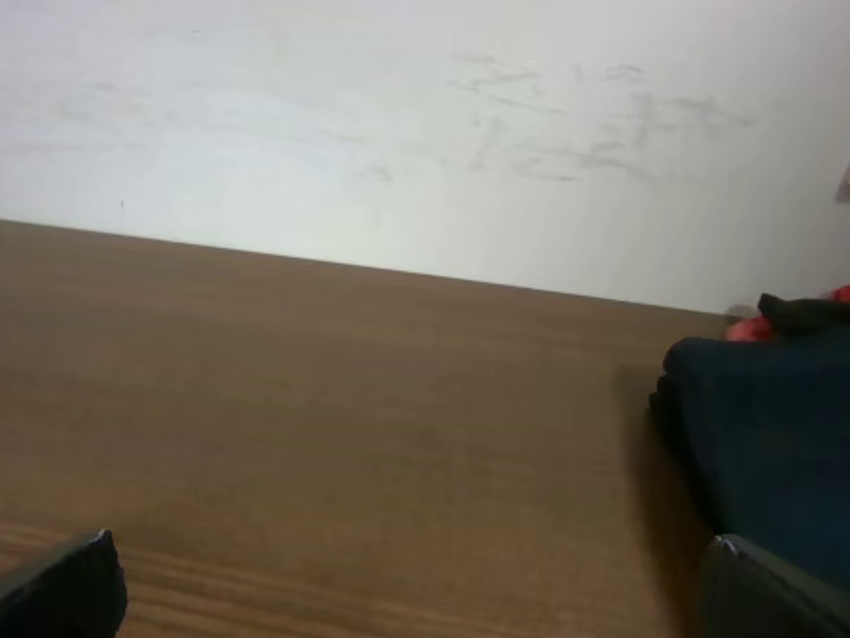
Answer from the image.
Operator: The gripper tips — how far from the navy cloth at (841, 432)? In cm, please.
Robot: Approx. 37.4cm.
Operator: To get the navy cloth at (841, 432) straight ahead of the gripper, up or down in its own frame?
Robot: Down.
